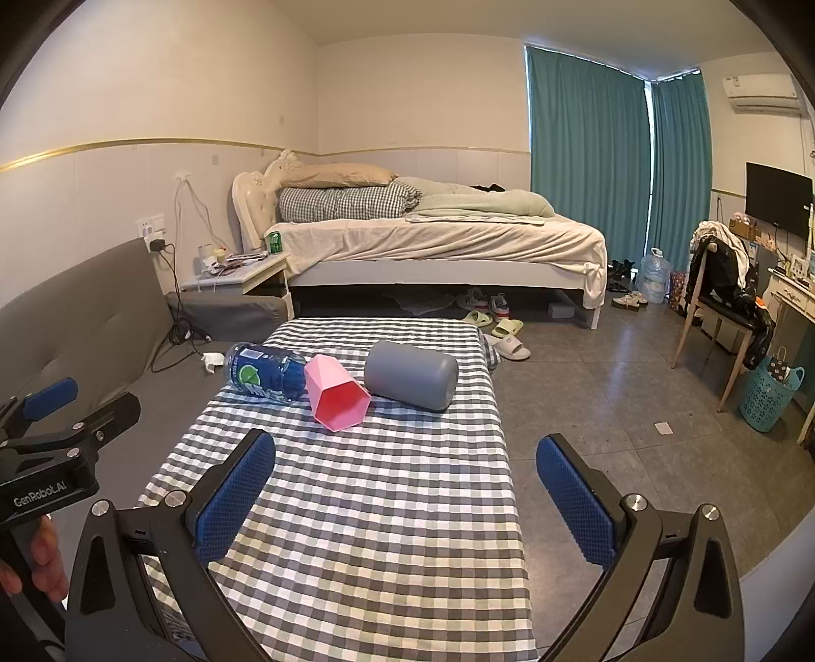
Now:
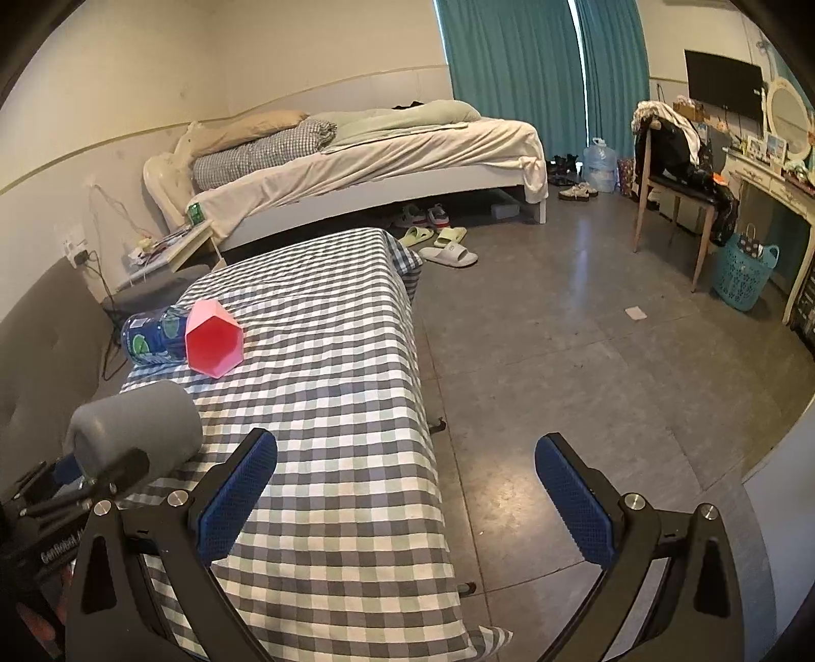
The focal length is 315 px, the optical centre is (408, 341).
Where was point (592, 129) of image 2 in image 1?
[652, 237]
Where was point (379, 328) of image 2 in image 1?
[487, 424]
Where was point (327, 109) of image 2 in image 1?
[413, 173]
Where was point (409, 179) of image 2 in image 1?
[482, 265]
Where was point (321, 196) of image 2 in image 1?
[398, 261]
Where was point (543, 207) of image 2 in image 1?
[596, 314]
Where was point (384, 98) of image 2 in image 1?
[464, 171]
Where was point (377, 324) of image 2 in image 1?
[485, 420]
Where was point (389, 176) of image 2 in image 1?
[465, 258]
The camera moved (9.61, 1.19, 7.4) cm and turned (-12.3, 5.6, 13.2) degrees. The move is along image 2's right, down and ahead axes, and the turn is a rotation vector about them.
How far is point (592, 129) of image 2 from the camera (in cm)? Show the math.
Match in image 1: (652, 237)
Lens distortion: too large to triangulate
Depth by eye ≈ 243.4 cm
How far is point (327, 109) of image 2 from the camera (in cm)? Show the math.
Match in image 1: (413, 173)
Lens distortion: too large to triangulate
Depth by eye ≈ 224.0 cm
